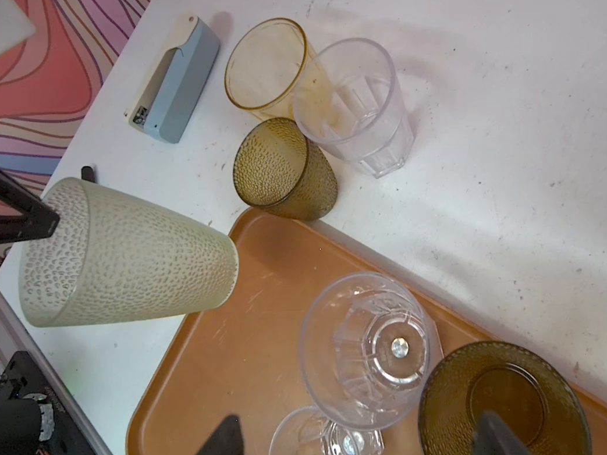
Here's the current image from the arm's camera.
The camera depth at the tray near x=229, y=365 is 366 millimetres.
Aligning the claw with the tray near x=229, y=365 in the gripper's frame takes 111 millimetres left and 196 millimetres down.
